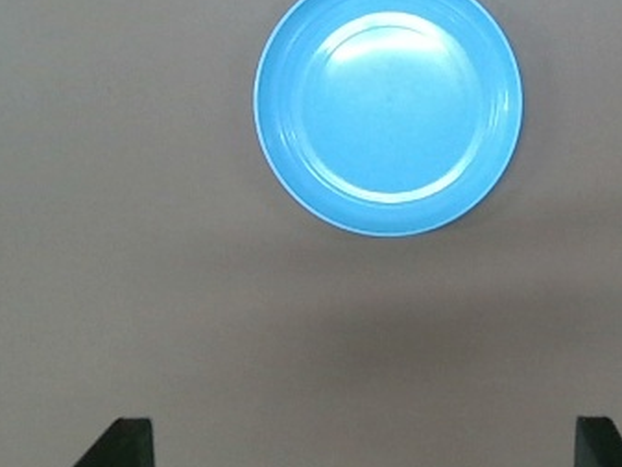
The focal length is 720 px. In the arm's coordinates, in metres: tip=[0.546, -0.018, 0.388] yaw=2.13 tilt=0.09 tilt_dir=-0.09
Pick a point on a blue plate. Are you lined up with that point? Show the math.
Blue plate: at (390, 104)
Going straight down, the gripper lands at: (425, 165)
Gap right in the picture ≈ -0.025 m
Gap up in the picture ≈ 0.046 m
Picture right, in the arm's axes = (cos(yaw), sin(yaw)) = (cos(2.13), sin(2.13)) = (-0.531, 0.848)
Picture up, in the arm's axes = (-sin(yaw), cos(yaw)) = (-0.848, -0.531)
Move = gap right × picture right + gap up × picture up = -0.025 × (-0.531, 0.848) + 0.046 × (-0.848, -0.531) = (-0.026, -0.046) m
Target = tip + move = (0.546, -0.018) + (-0.026, -0.046) = (0.520, -0.064) m
Length of the move = √((-0.026)² + (-0.046)²) = 0.053 m
Lined up (within 0.02 m)? 0.053 ≥ 0.02, so no
